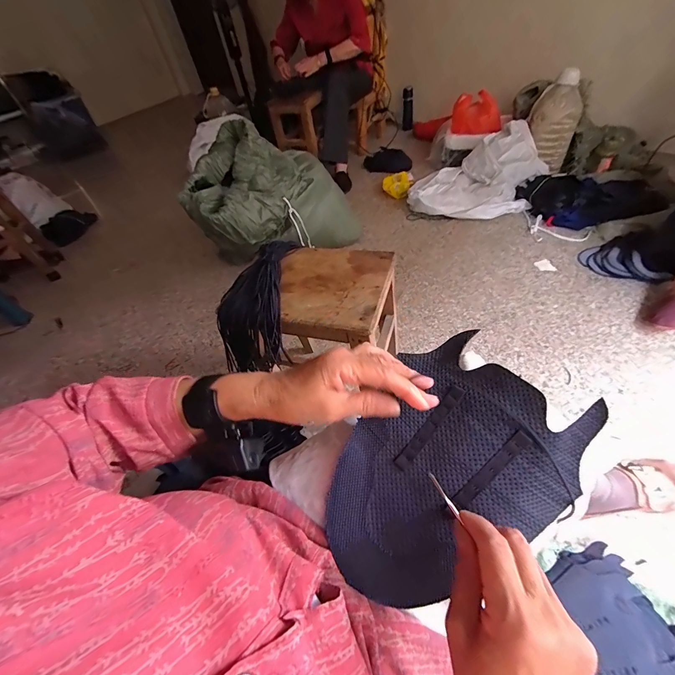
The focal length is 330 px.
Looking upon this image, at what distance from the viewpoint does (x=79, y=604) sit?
17.0 cm

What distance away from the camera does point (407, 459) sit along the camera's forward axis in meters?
0.298

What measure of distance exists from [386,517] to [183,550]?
0.542ft

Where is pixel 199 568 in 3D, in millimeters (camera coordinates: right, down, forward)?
(-87, 145, 205)

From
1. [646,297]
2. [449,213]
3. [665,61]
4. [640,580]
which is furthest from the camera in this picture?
[665,61]

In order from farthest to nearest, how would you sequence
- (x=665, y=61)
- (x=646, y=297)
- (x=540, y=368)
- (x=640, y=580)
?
(x=665, y=61) > (x=646, y=297) > (x=540, y=368) > (x=640, y=580)

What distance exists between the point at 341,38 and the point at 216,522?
6.735 ft

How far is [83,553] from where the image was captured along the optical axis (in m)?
0.194

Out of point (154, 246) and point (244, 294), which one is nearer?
point (244, 294)

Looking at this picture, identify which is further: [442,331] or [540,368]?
[442,331]

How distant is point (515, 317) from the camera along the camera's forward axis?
41.35 inches

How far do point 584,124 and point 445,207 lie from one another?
2.153 feet

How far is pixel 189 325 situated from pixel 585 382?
1.268 metres

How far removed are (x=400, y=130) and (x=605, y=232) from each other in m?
1.313

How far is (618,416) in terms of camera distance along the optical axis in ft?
2.669

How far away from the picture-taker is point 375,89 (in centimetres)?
180.0

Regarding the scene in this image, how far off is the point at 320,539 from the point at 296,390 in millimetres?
141

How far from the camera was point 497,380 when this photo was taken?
295 mm

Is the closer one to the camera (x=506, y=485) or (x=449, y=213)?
(x=506, y=485)

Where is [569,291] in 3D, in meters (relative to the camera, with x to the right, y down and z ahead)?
(0.770, -0.152, 1.085)

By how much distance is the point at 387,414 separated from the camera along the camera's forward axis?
0.281 metres

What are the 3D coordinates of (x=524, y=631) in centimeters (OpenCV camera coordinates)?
(10.1, 15.9, 17.7)

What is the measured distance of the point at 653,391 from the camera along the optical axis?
836 mm
